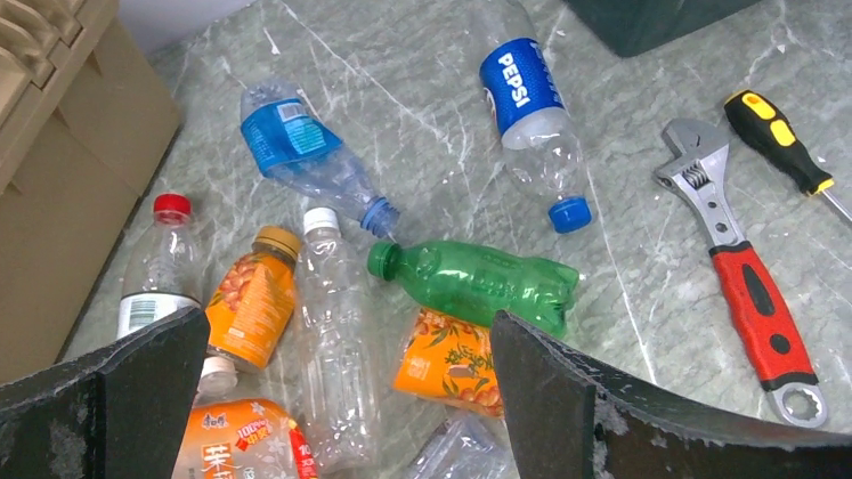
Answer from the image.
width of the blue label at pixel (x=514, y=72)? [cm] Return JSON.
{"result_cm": 5.3}

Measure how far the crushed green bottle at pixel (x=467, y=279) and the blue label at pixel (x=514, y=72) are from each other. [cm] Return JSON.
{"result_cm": 19.4}

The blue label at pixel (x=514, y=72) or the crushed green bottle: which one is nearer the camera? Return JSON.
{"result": "crushed green bottle"}

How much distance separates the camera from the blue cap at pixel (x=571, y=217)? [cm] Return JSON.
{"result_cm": 38.8}

